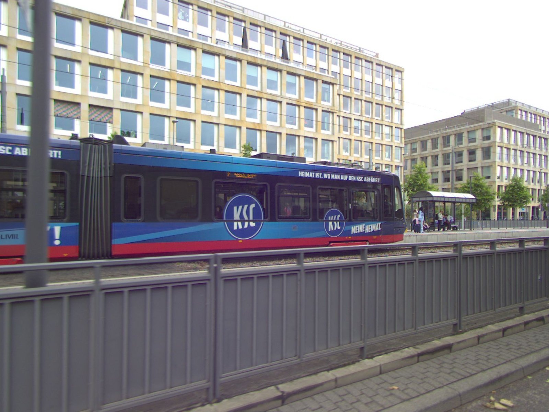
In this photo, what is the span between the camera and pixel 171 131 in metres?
34.7

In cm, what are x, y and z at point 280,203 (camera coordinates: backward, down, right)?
(-1174, -9, 22)

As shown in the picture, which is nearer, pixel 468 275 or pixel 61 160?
pixel 468 275

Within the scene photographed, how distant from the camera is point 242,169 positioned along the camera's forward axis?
11.1 meters

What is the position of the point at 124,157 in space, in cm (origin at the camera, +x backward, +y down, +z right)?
(-922, -130, -413)

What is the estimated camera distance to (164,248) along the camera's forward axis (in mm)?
9731

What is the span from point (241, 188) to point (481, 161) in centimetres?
7035

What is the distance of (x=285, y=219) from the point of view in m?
12.1

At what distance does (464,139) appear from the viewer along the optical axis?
2840 inches

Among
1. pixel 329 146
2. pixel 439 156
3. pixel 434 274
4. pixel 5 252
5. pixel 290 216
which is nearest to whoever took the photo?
pixel 434 274

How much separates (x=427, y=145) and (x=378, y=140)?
65.4ft

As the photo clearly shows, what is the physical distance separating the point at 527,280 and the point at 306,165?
8.49m

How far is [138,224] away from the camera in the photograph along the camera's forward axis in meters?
9.33

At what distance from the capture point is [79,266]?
8872mm

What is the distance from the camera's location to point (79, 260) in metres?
9.94

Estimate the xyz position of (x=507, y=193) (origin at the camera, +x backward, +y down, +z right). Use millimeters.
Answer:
(-58154, -2096, 39351)

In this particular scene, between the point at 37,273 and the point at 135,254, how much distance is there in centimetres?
228

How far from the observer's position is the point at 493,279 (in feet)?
13.7

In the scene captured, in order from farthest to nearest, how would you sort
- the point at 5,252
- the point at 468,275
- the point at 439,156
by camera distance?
the point at 439,156 → the point at 5,252 → the point at 468,275

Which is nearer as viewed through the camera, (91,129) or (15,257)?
(15,257)

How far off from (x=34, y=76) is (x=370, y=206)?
16.6 meters

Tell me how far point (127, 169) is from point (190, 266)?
3.11 metres

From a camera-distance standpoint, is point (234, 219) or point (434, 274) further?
point (234, 219)
